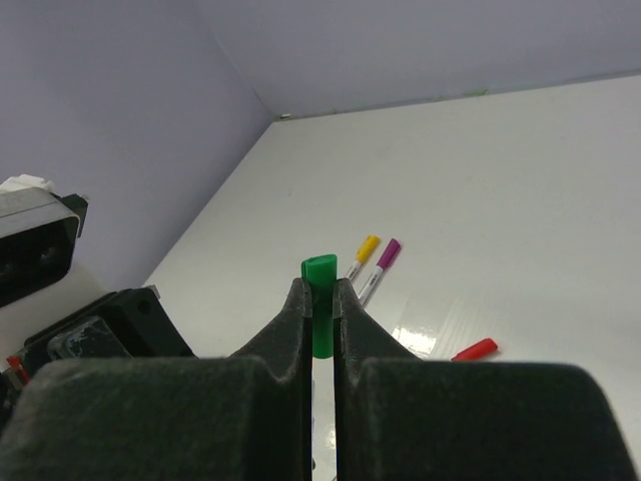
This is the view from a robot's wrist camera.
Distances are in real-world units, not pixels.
straight-line distance the point at (66, 188) to the point at (229, 437): 78.3 cm
Euclidean the point at (508, 85)–the point at (460, 164): 17.6 cm
estimated depth of the point at (66, 188): 66.9 cm
the point at (16, 266) depth estimate: 15.1 cm
the point at (508, 85) depth (from camera): 58.3 cm
